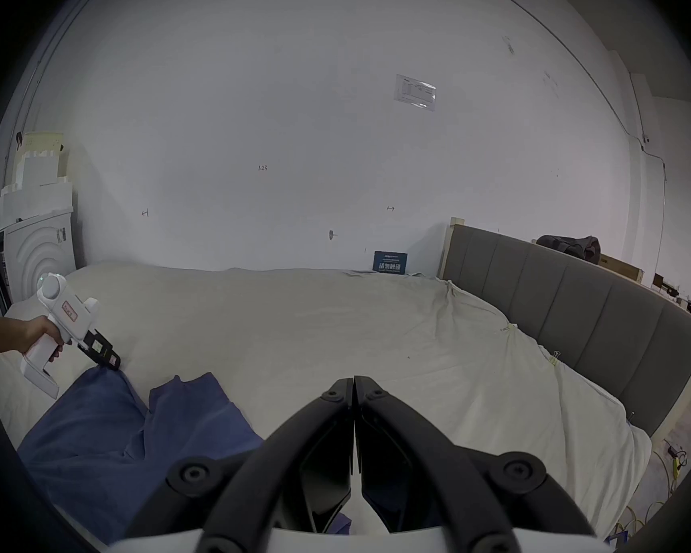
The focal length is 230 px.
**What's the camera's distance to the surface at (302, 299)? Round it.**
The surface at (302, 299) sits about 72 cm away.

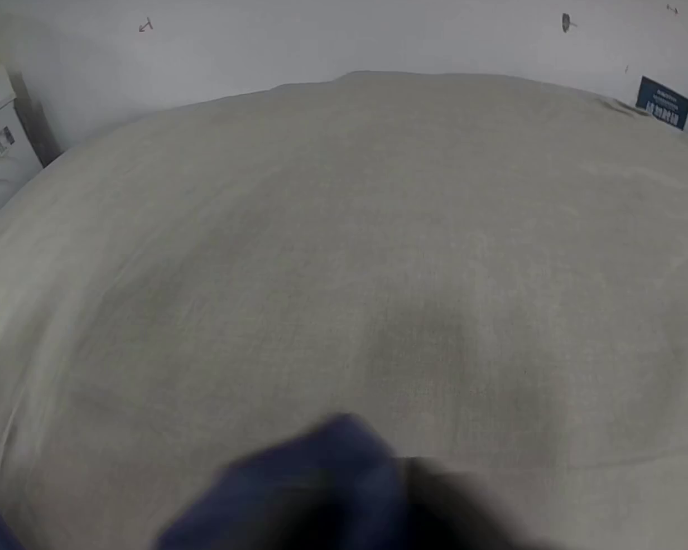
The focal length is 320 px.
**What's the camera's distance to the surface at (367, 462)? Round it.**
The surface at (367, 462) sits about 11 cm away.

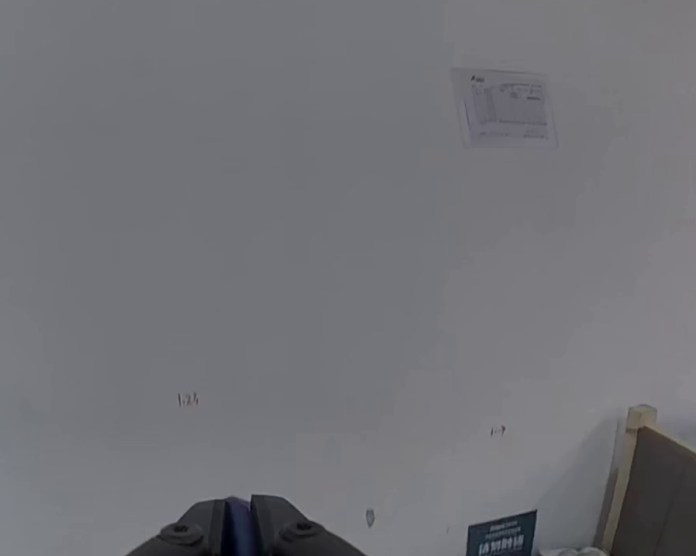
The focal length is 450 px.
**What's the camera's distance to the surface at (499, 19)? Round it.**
The surface at (499, 19) sits about 82 cm away.

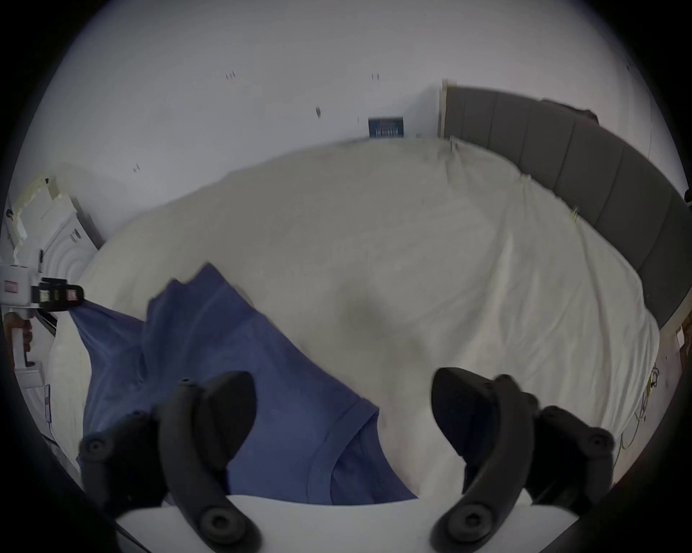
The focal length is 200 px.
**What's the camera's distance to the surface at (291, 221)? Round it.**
The surface at (291, 221) sits about 35 cm away.

